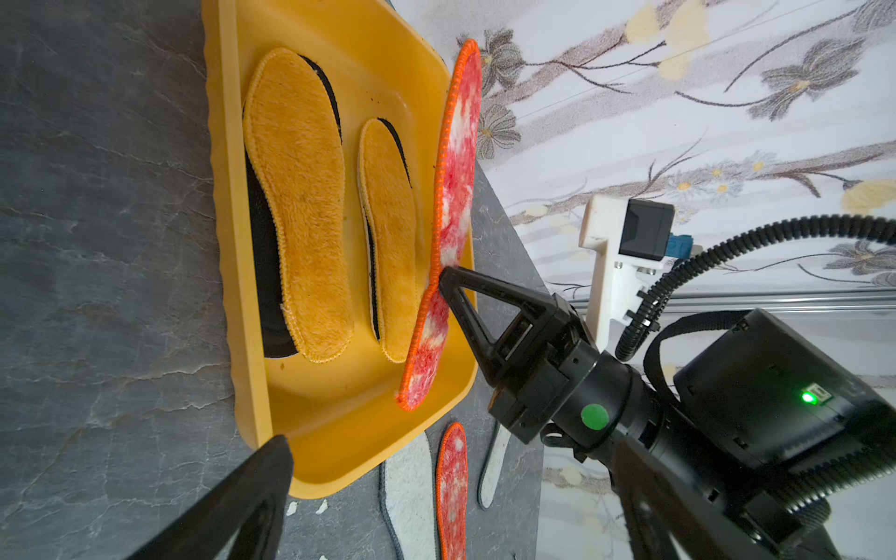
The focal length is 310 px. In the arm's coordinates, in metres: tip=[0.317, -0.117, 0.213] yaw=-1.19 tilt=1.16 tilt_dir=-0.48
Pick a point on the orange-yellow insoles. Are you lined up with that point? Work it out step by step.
Orange-yellow insoles: at (301, 203)
Going straight down, the gripper lands at: (179, 394)
Error right in the image ≈ 0.043 m
Error up in the image ≈ 0.125 m
Image right, in the arm's axes = (cos(yaw), sin(yaw)) = (cos(-1.19), sin(-1.19)) = (0.372, -0.928)
Image up, in the arm's axes = (-sin(yaw), cos(yaw)) = (0.928, 0.372)
Move = error right · image right + error up · image up = 0.043 · (0.372, -0.928) + 0.125 · (0.928, 0.372) = (0.132, 0.007) m
New position = tip + move = (0.317, -0.117) + (0.132, 0.007) = (0.449, -0.110) m
Distance to move = √(0.132² + 0.007²) = 0.132 m
Lined up (within 0.02 m)? 0.132 ≥ 0.02, so no
